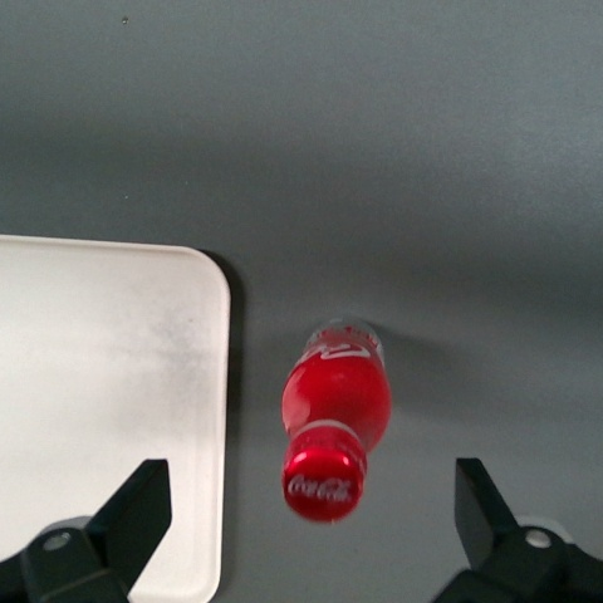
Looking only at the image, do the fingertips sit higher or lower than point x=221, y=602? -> Higher.
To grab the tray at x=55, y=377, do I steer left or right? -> Left.
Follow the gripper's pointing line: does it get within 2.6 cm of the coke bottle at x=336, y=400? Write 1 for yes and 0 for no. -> 1
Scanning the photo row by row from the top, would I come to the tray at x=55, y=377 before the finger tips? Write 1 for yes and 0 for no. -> 1.
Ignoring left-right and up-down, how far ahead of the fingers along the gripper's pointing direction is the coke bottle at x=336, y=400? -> Approx. 0.043 m.
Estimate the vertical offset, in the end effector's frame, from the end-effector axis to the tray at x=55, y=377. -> Down 0.024 m.
